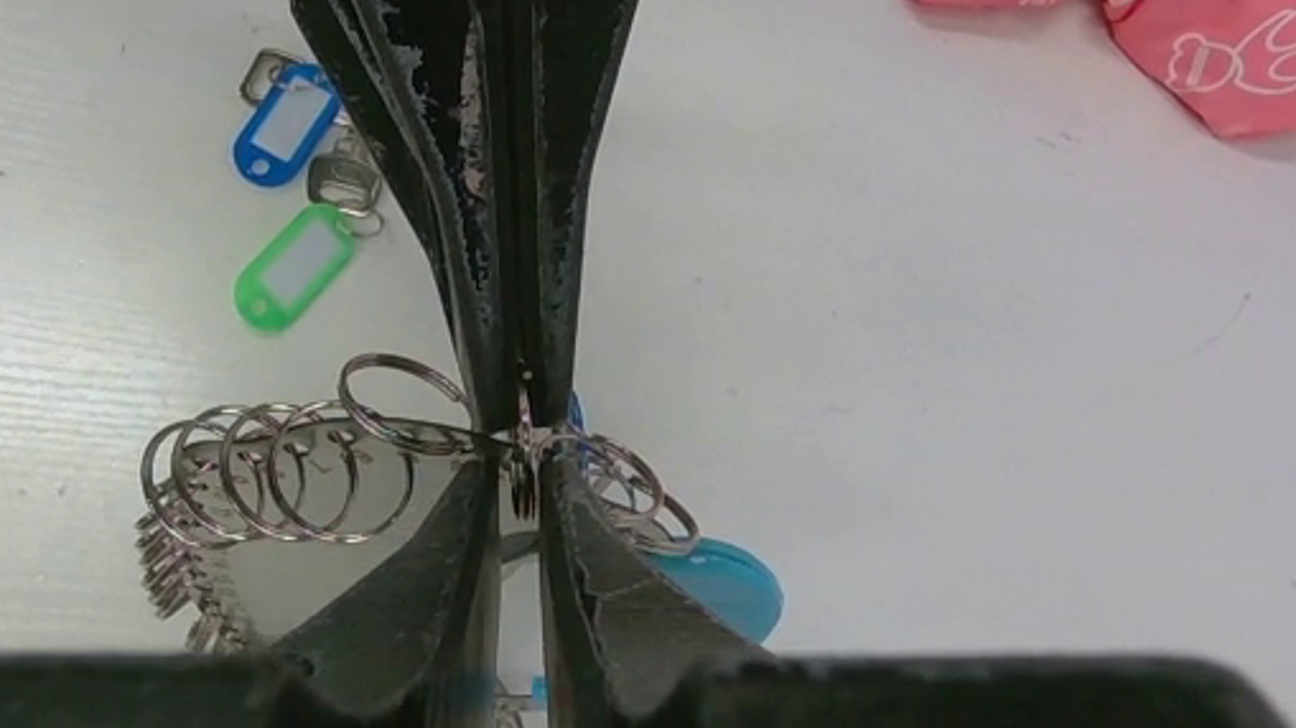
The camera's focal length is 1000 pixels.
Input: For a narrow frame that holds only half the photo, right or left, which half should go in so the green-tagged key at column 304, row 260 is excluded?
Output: Right.
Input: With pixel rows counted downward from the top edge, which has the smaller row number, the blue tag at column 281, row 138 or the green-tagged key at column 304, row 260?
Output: The blue tag.
